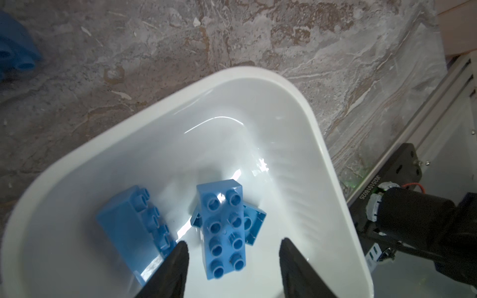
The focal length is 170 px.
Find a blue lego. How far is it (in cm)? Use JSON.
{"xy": [221, 201], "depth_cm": 12.1}
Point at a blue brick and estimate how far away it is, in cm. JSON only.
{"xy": [256, 214], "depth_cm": 16.0}
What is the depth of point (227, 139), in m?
0.15
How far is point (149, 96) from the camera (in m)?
0.13
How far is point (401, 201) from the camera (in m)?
0.20
